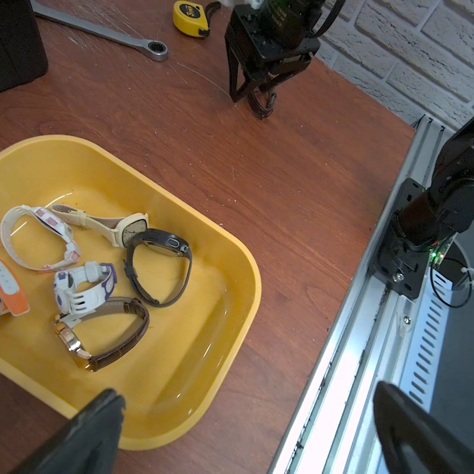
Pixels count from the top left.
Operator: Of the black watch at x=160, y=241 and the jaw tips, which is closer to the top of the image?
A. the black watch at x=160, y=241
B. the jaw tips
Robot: A.
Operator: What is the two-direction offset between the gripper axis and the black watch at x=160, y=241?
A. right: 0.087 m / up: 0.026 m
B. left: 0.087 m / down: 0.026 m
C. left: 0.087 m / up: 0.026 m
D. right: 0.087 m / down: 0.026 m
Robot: B.
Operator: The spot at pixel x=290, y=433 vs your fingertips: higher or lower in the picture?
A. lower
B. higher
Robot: A.
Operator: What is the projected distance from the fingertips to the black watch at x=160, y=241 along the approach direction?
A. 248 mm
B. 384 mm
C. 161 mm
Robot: C.
